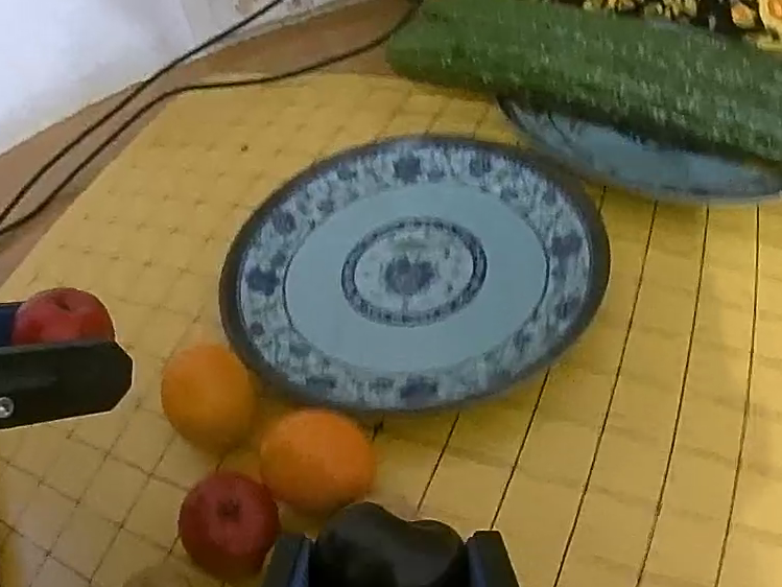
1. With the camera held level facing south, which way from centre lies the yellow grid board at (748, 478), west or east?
west
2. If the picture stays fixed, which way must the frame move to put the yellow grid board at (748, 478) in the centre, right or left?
right
